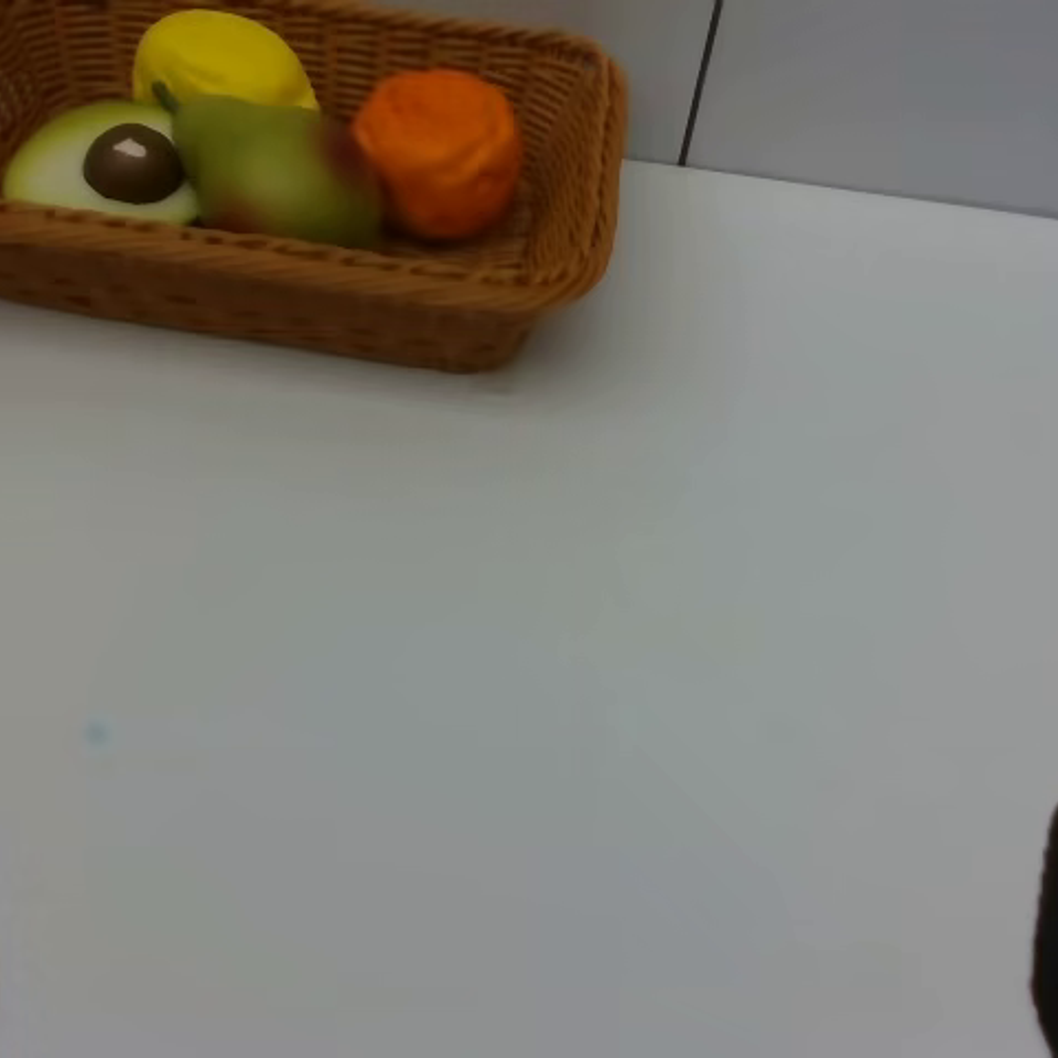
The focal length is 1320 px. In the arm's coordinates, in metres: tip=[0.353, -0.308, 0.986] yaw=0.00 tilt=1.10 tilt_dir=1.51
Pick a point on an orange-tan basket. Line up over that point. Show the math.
Orange-tan basket: at (217, 289)
Spot straight below the gripper: below the image
Error right in the image: about -0.076 m
Error up in the image: about 0.353 m
Image right, in the arm's axes = (cos(yaw), sin(yaw)) = (cos(0.00), sin(0.00)) = (1.000, 0.000)
Image up, in the arm's axes = (-sin(yaw), cos(yaw)) = (0.000, 1.000)
Move = error right * image right + error up * image up = -0.076 * (1.000, 0.000) + 0.353 * (0.000, 1.000) = (-0.076, 0.353) m
New position = tip + move = (0.353, -0.308) + (-0.076, 0.353) = (0.277, 0.045) m
Distance to move = sqrt((-0.076)^2 + 0.353^2) = 0.361 m
Lined up already (within 0.02 m)? 0.361 >= 0.02, so no
